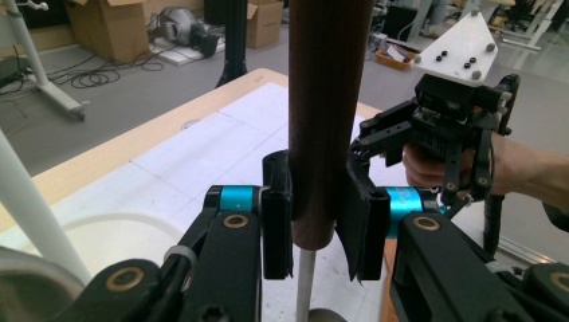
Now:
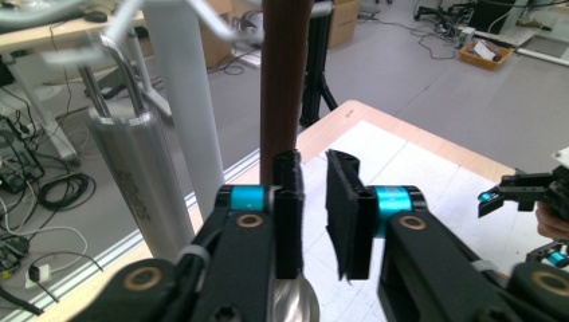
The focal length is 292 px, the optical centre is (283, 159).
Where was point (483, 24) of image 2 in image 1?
[393, 33]
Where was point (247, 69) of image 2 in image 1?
[168, 65]
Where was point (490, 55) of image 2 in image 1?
[400, 58]
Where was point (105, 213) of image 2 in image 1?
out of view
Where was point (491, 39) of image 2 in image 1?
[401, 45]
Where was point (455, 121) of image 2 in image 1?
hidden
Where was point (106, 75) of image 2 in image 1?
out of view
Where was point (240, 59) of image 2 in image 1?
[160, 56]
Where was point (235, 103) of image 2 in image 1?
[153, 99]
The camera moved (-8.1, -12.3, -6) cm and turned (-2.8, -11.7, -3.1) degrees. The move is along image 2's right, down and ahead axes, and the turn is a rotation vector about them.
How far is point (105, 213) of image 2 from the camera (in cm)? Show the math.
In image 1: out of view, so can't triangulate
Depth by eye ≈ 126.6 cm
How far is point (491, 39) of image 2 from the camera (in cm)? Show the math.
In image 1: (401, 45)
Lens distortion: small
Without the rotation = (401, 45) rotated by (2.8, 11.7, 3.1) degrees = (489, 23)
Parallax in y = 23 − 39 = -16 px
Pixels from centre = 23 − 159 = -136 px
Depth = (focal length × move down − pixels from centre × move ahead) ÷ parallax = (292 × (-12.3) − (-136) × (-6)) ÷ (-16) = (-3591.6 − 816) ÷ (-16) = -4407.6 ÷ (-16) = 275.5 cm
